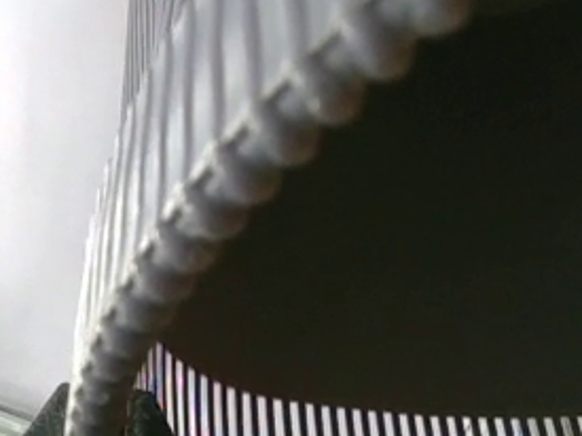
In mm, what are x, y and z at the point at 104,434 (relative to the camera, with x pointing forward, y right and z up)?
(81, -19, -22)

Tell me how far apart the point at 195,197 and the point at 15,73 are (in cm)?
57.7

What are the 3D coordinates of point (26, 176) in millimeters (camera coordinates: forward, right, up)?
(640, -211, 34)

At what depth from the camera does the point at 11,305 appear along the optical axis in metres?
0.704

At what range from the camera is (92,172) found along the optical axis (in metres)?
0.634

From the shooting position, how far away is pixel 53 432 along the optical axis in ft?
0.367

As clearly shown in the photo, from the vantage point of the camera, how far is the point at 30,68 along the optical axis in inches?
23.44

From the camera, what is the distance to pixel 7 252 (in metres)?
0.677

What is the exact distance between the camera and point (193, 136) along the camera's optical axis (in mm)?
68

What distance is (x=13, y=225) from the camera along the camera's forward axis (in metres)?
0.663

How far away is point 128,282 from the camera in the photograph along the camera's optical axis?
0.235 ft

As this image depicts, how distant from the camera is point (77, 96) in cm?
60.4

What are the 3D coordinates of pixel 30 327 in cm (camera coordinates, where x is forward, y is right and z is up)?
(71.5, -23.4, -9.8)

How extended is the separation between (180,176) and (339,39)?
1.7cm
